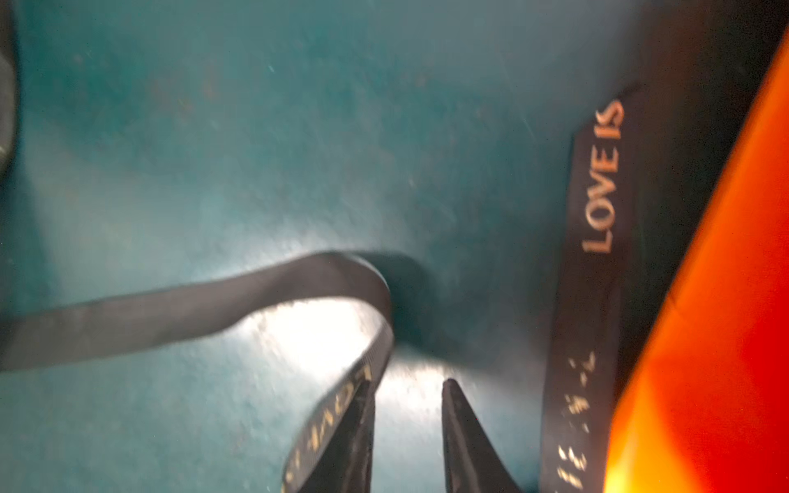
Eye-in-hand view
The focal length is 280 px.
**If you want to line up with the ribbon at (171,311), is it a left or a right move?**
That's left.

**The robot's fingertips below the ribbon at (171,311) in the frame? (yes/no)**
Yes.

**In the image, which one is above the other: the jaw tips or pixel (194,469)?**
In the image, the jaw tips are above pixel (194,469).

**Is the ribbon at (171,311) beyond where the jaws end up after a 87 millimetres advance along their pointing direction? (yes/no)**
No.

